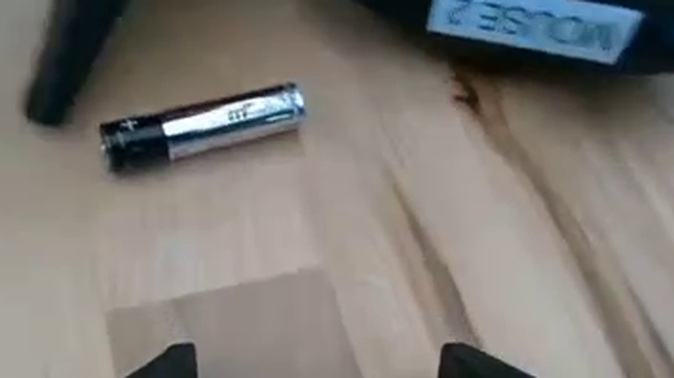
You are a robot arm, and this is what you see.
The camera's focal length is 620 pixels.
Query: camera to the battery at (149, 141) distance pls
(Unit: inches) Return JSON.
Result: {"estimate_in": 5.3}
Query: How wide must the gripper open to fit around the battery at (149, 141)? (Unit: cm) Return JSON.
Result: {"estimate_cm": 1.0}
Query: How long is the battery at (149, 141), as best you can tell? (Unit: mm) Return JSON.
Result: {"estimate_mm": 46}
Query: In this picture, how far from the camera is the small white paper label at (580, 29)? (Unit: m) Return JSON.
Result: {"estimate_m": 0.137}
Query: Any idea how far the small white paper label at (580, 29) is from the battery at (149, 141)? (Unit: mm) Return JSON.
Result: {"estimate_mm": 99}
